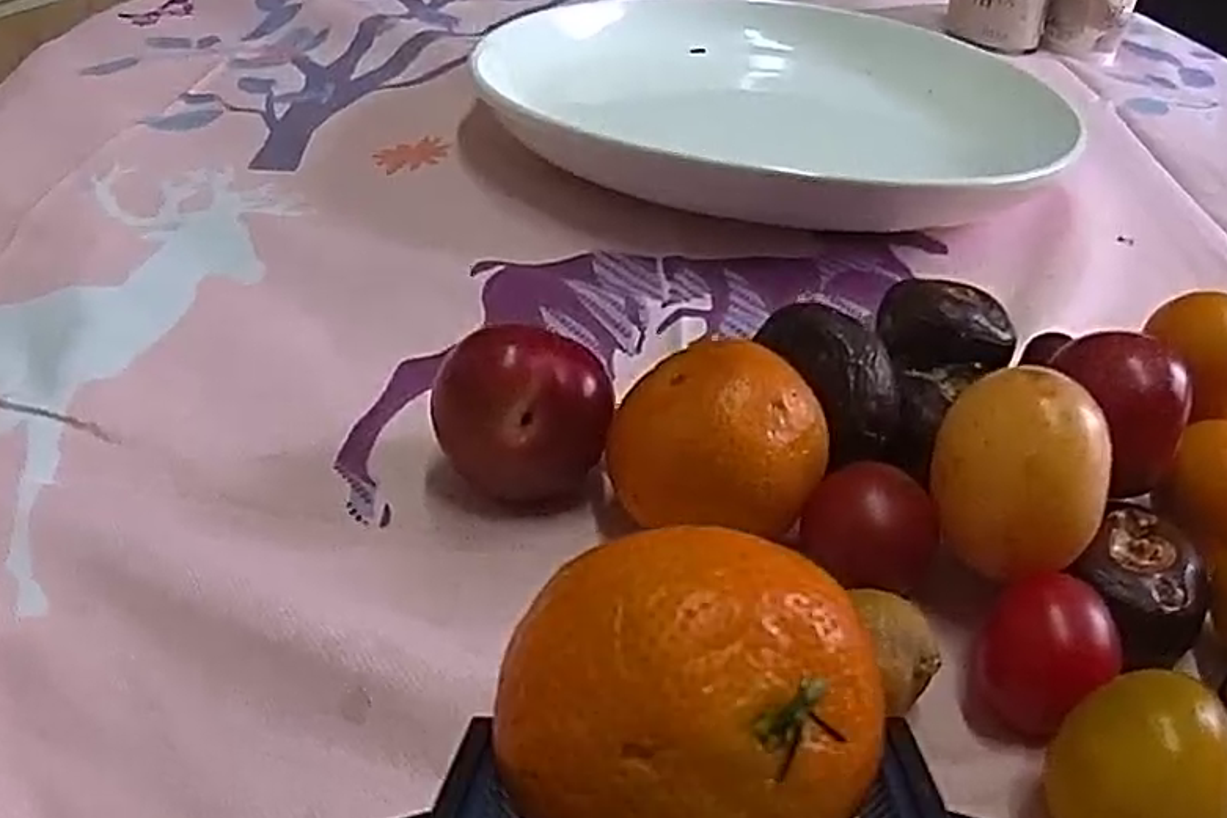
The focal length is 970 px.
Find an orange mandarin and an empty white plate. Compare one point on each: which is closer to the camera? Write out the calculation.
Orange mandarin: pixel (688, 715), depth ≈ 9.5 cm
Empty white plate: pixel (780, 118), depth ≈ 40.0 cm
Comparison: 9.5 < 40.0
Answer: orange mandarin
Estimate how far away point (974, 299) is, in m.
0.26
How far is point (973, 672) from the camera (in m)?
0.19
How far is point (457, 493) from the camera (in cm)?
22.0
